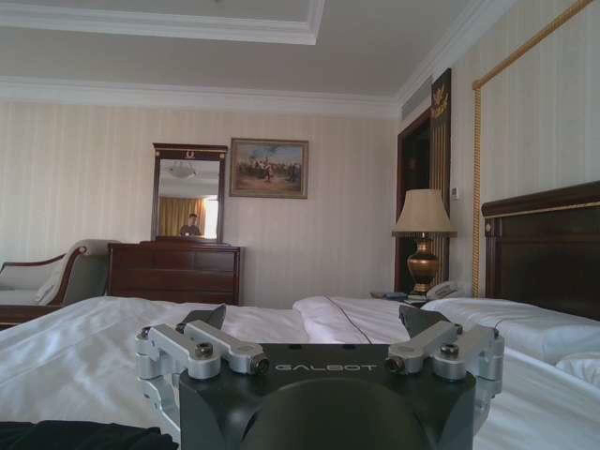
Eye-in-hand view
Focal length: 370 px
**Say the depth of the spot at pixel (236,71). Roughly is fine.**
Roughly 133 inches from the viewpoint.

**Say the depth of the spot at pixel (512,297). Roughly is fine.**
Roughly 73 inches from the viewpoint.

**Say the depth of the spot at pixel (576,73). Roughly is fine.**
Roughly 61 inches from the viewpoint.

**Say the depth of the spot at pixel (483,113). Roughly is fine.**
Roughly 88 inches from the viewpoint.

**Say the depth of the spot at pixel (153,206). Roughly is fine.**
Roughly 143 inches from the viewpoint.

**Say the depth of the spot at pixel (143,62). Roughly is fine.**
Roughly 126 inches from the viewpoint.

